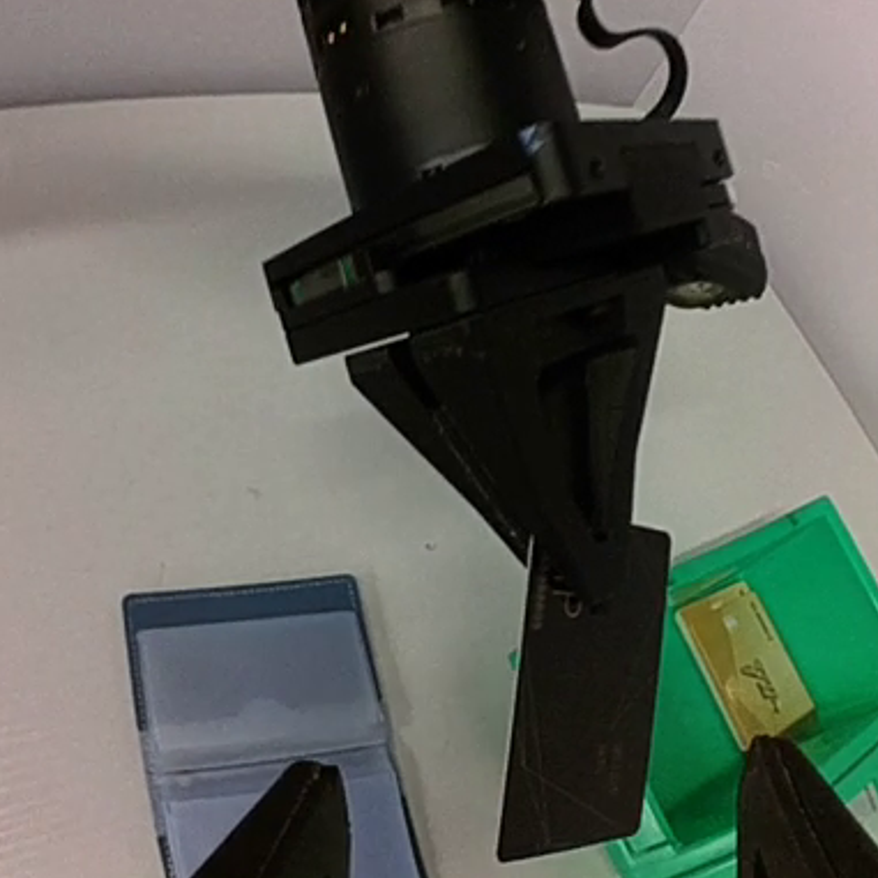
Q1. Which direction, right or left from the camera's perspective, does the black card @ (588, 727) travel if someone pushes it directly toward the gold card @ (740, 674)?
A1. right

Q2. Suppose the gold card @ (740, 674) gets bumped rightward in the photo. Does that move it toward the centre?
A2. no

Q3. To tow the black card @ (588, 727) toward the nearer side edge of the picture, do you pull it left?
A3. no

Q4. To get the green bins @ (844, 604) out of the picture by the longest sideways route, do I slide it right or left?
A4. left

